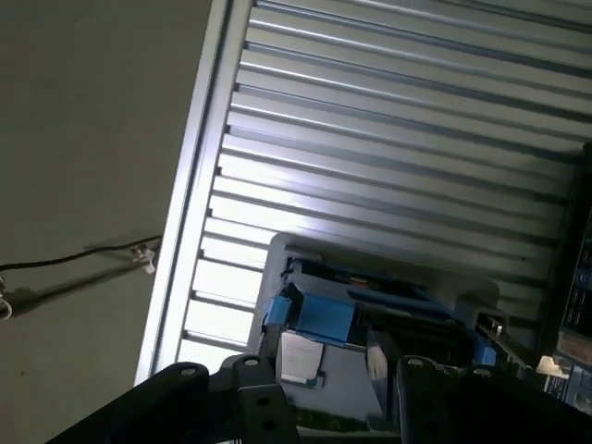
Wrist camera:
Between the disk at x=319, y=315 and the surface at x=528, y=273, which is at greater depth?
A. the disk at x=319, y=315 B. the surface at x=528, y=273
B
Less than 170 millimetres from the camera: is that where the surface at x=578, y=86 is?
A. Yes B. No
B
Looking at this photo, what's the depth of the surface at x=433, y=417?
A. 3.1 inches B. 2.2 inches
A
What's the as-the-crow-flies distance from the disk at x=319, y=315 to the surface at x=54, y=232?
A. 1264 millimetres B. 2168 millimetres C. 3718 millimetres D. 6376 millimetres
A
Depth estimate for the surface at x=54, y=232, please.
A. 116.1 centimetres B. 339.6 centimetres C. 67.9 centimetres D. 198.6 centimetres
A
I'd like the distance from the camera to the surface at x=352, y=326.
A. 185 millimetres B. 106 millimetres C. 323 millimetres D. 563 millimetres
A
